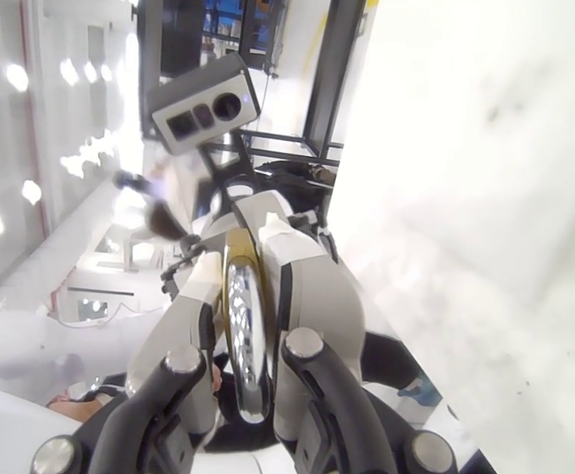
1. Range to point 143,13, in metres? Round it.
1.15
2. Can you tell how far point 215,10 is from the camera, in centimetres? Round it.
398
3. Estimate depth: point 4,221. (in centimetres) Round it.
479
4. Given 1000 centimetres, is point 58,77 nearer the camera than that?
Yes.
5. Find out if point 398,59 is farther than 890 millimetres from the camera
No.
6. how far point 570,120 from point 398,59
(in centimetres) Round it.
28
